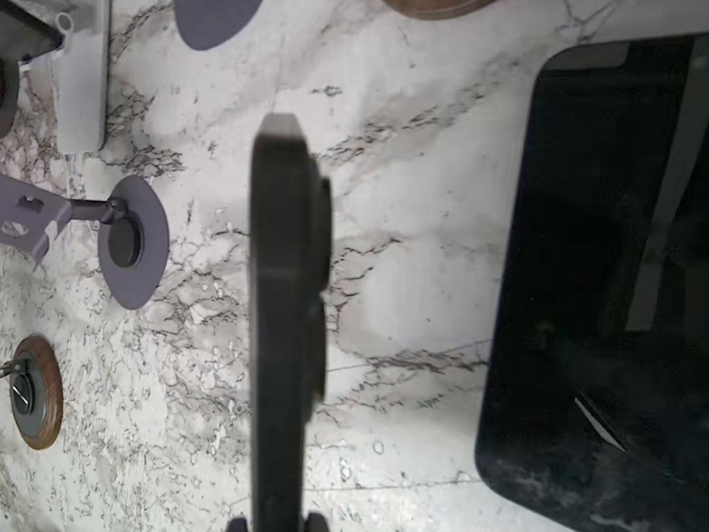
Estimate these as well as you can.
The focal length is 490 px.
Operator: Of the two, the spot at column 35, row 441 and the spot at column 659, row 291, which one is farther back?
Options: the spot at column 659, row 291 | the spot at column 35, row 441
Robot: the spot at column 35, row 441
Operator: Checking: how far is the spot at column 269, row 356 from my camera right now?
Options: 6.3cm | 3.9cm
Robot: 6.3cm
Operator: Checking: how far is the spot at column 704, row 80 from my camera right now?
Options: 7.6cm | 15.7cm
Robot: 15.7cm
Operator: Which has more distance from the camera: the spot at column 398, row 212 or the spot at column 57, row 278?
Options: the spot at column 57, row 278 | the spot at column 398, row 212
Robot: the spot at column 57, row 278
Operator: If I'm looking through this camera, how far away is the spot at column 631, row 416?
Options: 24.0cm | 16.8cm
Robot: 16.8cm
